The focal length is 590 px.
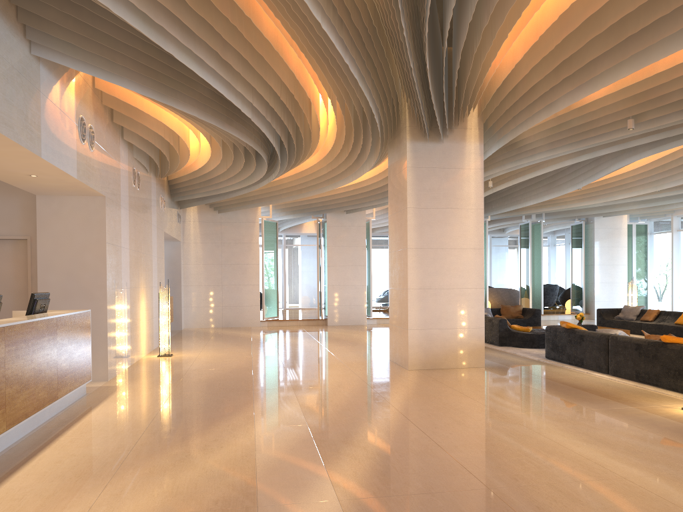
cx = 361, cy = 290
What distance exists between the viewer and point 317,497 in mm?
3770

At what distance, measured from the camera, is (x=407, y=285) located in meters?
9.13

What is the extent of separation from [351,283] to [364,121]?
8349 millimetres

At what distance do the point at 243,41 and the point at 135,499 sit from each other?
4.67m

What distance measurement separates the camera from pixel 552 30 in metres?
6.29

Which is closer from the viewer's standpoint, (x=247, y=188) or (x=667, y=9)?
(x=667, y=9)

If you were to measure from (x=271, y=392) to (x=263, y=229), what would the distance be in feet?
38.2

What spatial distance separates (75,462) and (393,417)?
9.51 feet

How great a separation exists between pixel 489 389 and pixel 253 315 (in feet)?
39.5

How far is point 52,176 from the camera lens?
6724mm

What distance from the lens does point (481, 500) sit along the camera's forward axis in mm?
3685

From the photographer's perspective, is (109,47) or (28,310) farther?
(28,310)

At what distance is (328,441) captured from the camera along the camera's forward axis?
507cm

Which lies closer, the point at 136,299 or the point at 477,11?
the point at 477,11

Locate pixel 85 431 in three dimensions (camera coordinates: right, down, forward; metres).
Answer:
(-2.58, 1.31, 5.52)

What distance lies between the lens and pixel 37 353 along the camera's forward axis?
5560 mm

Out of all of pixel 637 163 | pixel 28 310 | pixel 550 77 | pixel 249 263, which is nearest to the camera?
pixel 28 310

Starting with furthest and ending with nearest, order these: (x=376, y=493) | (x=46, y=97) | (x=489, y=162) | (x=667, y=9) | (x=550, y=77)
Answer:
(x=489, y=162) > (x=550, y=77) > (x=46, y=97) > (x=667, y=9) > (x=376, y=493)

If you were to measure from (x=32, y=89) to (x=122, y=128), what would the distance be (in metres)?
4.07

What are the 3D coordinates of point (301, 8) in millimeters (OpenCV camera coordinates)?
(-489, -2290, 4804)

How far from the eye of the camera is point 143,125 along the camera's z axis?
9.64m

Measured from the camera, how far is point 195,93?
7360 millimetres

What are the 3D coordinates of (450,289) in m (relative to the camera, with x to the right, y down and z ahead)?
(1.38, -0.01, 9.23)
